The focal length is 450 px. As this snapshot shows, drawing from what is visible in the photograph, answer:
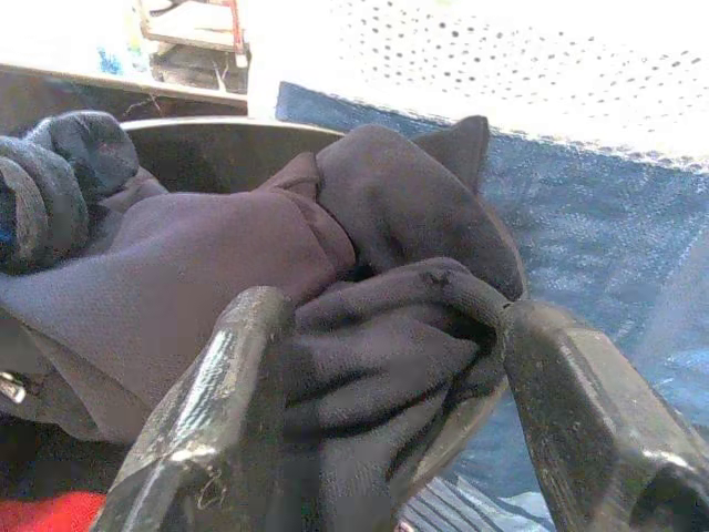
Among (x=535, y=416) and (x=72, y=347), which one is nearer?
(x=535, y=416)

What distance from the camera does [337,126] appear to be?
294 millimetres

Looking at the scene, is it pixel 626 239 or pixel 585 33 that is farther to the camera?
pixel 626 239

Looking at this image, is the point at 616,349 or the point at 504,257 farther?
the point at 504,257

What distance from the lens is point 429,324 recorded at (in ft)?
0.419

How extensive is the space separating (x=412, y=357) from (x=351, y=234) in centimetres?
8.0

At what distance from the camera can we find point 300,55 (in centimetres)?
26.7

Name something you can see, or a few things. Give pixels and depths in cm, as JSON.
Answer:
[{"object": "dark clothes", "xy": [378, 367], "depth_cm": 12.0}]

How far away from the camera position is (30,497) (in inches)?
5.38

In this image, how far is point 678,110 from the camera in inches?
9.12

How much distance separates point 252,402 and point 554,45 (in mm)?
235

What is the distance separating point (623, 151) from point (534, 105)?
5.9cm

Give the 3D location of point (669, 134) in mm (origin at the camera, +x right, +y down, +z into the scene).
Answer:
(168, -70, 242)

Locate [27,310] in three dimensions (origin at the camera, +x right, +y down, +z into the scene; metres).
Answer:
(-0.093, 0.013, 0.125)

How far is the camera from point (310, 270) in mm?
168

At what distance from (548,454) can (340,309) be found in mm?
59

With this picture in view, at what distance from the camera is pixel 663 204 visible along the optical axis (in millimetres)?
270

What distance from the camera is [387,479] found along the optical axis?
108 millimetres
